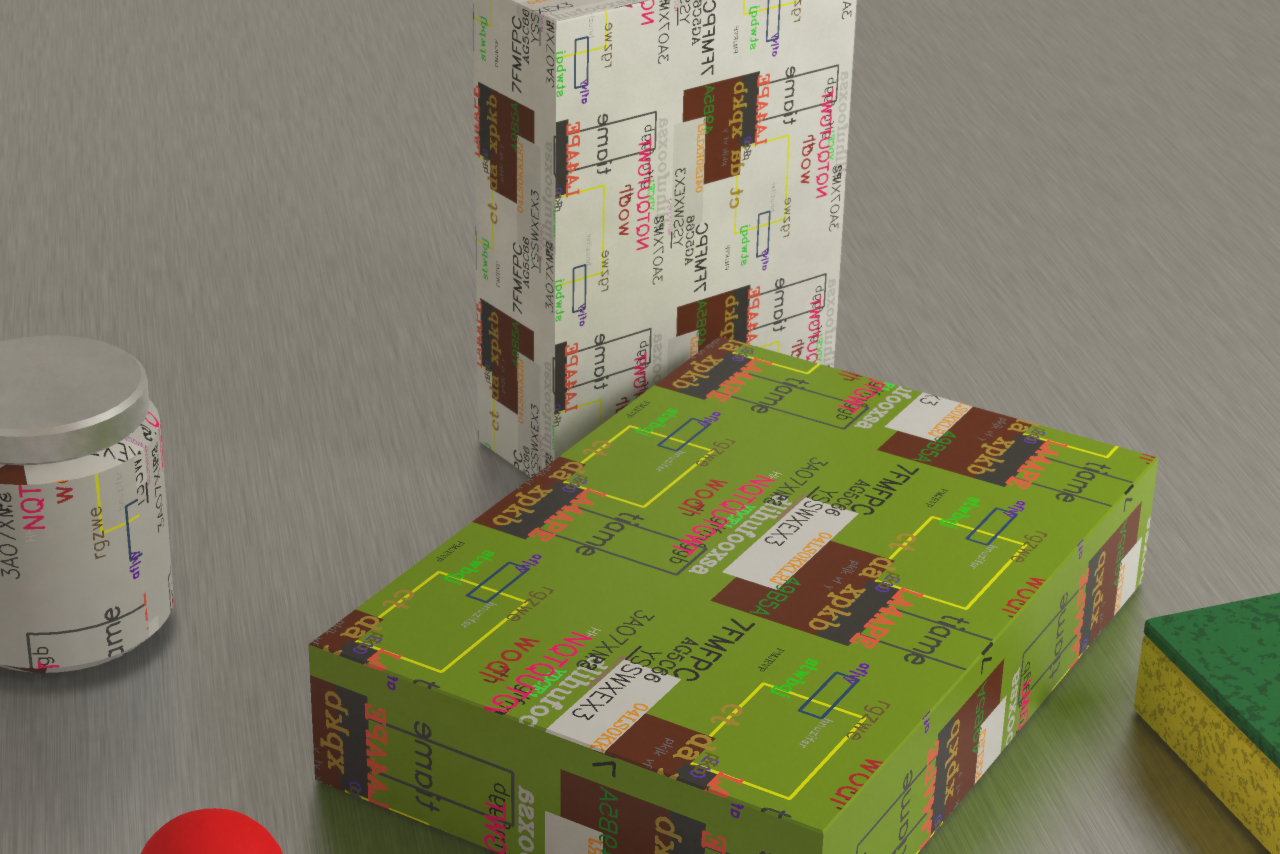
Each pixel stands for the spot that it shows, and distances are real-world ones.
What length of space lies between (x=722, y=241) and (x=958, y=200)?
1.078 feet

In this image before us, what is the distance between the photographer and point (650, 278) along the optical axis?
42.75 inches

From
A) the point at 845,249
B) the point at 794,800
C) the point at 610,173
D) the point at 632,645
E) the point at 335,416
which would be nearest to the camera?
the point at 794,800

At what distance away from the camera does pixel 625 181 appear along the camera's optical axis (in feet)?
3.464

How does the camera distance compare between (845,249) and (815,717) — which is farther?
(845,249)

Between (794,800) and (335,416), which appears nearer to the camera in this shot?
(794,800)

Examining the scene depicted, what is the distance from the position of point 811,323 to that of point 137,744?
0.381 meters

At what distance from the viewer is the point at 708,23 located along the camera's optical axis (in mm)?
1050

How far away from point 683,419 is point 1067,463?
15.5 centimetres

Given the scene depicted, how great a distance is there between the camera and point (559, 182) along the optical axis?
3.393ft

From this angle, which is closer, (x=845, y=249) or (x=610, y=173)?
(x=610, y=173)

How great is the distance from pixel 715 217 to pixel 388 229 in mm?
302

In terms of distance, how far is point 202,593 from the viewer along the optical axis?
102.6cm

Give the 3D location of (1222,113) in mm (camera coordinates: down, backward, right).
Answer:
(-187, -1523, 347)

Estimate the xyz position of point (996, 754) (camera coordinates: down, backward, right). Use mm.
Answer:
(120, -934, 130)

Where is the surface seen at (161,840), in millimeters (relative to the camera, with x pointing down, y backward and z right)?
(131, -809, -152)

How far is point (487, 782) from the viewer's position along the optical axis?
2.849 ft

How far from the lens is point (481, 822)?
87.8 cm

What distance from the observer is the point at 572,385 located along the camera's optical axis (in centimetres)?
108.3

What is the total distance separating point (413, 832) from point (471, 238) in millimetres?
510

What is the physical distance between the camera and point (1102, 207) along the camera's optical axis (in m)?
1.393

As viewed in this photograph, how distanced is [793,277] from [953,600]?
0.847 ft

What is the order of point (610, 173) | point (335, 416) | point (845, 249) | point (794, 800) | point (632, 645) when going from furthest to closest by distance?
point (845, 249), point (335, 416), point (610, 173), point (632, 645), point (794, 800)
